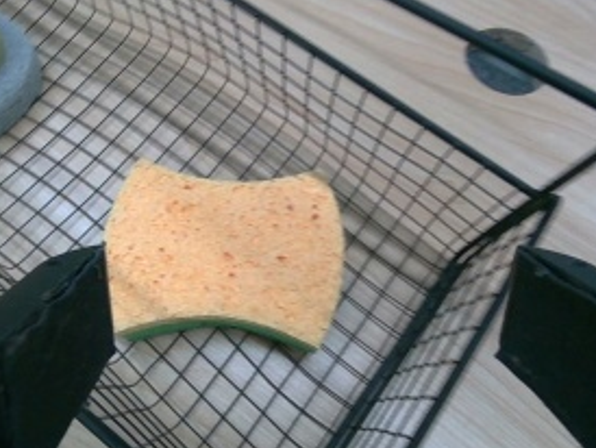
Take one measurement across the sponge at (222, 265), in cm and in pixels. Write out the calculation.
True span ≈ 6.2 cm
Endpoints: (219, 324), (228, 181)
Span in pixels = √((228 − 219)² + (324 − 181)²) = 143 px
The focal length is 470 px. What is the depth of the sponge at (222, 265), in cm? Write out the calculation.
Distance from the camera = focal length × true span ÷ span in pixels = 470 × 6.2 ÷ 143 = 20.4 cm
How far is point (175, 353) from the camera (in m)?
0.207
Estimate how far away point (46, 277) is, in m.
0.080
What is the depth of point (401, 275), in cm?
22.5
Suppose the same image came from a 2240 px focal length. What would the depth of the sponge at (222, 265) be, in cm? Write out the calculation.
Distance from the camera = focal length × true span ÷ span in pixels = 2240 × 6.2 ÷ 143 = 97.1 cm
